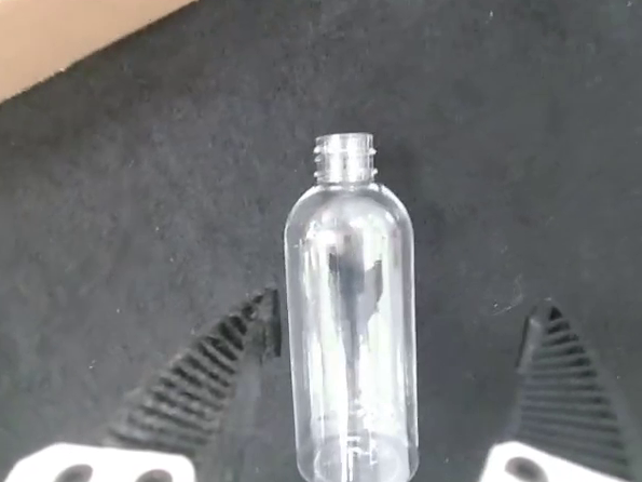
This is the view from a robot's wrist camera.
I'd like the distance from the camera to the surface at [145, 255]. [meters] 0.173
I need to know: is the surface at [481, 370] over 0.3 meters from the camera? no
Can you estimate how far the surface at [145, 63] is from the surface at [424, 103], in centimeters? 9.6
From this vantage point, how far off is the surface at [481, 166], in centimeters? 17.0
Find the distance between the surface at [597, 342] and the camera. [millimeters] 179
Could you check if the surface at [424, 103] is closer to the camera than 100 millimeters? no
